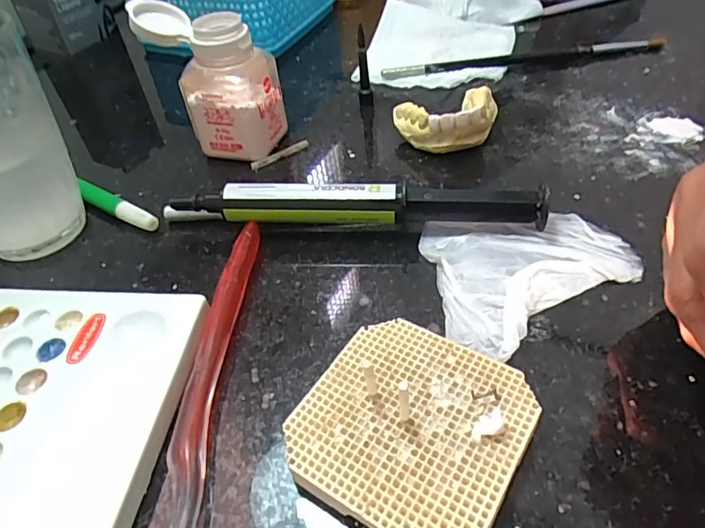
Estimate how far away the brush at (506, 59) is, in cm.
34.8
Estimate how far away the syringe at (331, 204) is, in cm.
23.6
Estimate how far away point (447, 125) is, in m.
0.27
